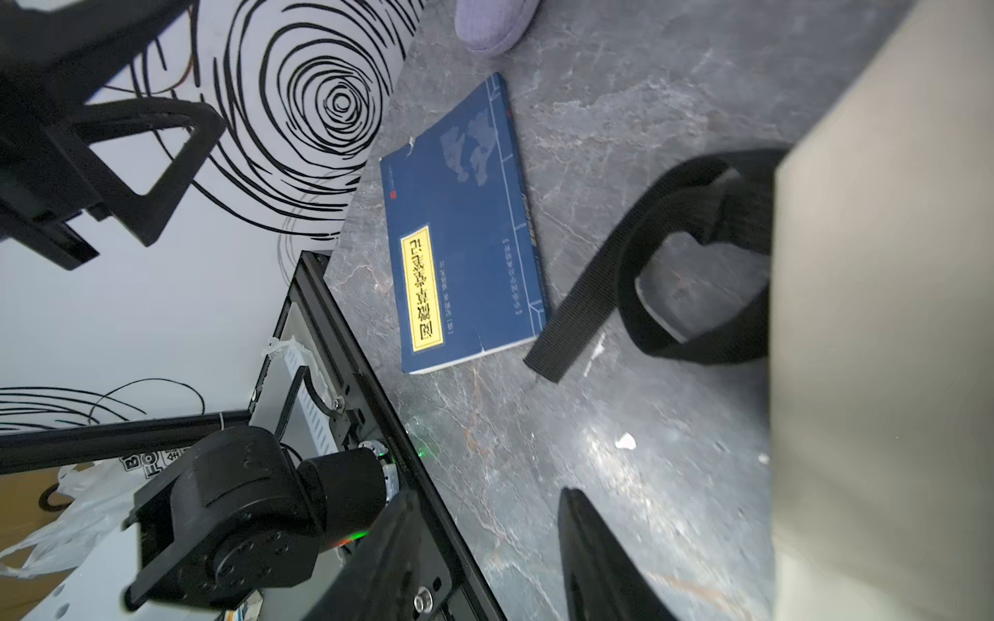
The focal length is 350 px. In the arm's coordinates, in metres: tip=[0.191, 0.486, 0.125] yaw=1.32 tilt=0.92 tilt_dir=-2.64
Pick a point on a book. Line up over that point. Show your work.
Book: pixel (464, 253)
Going straight down, the gripper lands at: (635, 444)
Error right in the picture ~ -0.112 m
Error up in the picture ~ 0.114 m
Picture right, in the arm's axes = (cos(yaw), sin(yaw)) = (cos(1.32), sin(1.32)) = (0.248, 0.969)
Picture up, in the arm's axes = (-sin(yaw), cos(yaw)) = (-0.969, 0.248)
Move = error right * picture right + error up * picture up = -0.112 * (0.248, 0.969) + 0.114 * (-0.969, 0.248) = (-0.138, -0.080) m
New position = tip + move = (0.191, 0.486) + (-0.138, -0.080) = (0.053, 0.406) m
Distance to move = sqrt((-0.138)**2 + (-0.080)**2) = 0.160 m
Already lined up (within 0.02 m)? 0.160 >= 0.02, so no
